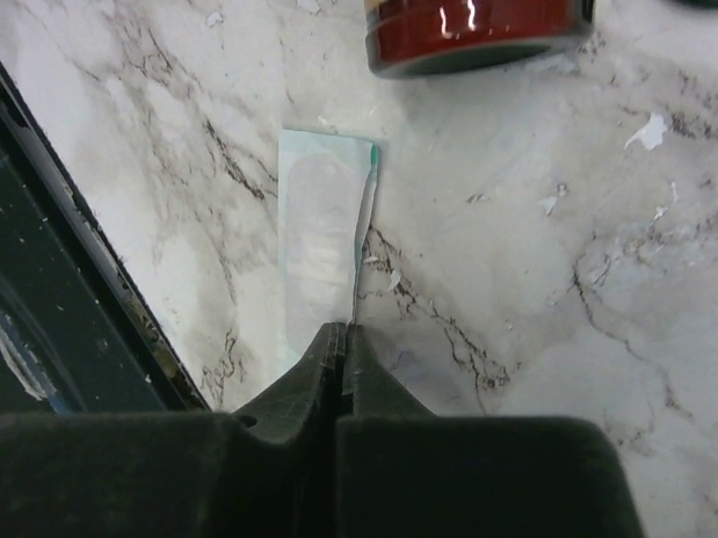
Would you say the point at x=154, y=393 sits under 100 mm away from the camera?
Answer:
no
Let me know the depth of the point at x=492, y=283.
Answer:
132 mm
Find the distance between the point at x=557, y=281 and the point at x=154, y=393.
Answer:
170 mm
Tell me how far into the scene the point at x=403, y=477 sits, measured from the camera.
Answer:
30 mm
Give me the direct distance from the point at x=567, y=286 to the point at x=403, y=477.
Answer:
111 mm
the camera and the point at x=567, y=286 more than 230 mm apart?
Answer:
no
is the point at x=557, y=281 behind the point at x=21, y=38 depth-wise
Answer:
no
